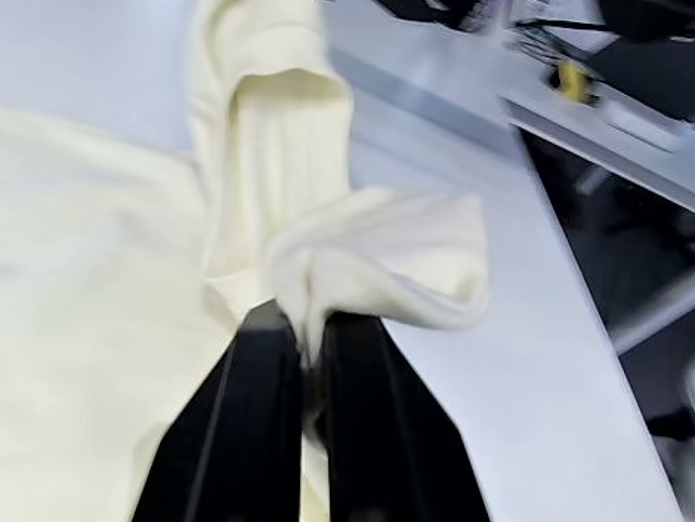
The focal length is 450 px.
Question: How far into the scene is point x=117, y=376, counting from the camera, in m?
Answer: Approximately 0.186 m

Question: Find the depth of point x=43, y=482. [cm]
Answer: Approximately 14.9 cm

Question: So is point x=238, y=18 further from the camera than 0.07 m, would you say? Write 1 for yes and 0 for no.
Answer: 1

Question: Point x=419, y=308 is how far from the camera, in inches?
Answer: Approximately 3.2 in

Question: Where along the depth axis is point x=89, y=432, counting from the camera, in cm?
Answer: Approximately 16.6 cm

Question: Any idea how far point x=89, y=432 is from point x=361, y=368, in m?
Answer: Approximately 0.150 m

